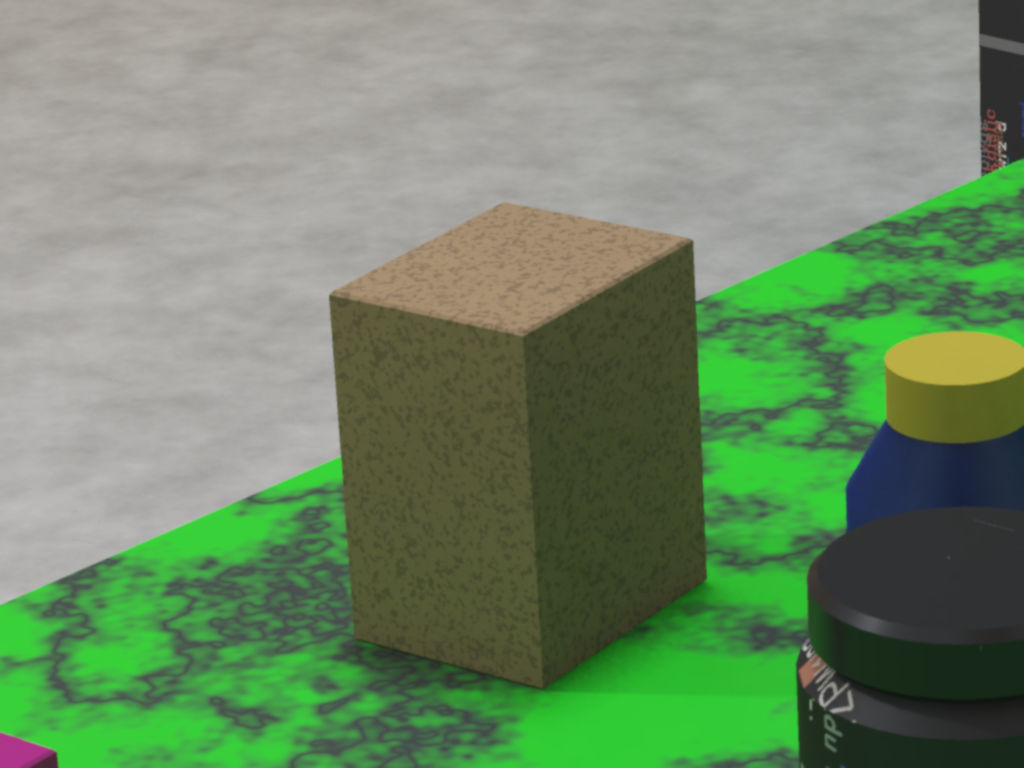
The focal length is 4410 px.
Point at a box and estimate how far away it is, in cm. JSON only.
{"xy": [520, 440], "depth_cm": 98.8}
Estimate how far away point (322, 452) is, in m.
2.793
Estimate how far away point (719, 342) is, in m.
1.203
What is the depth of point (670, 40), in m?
3.540
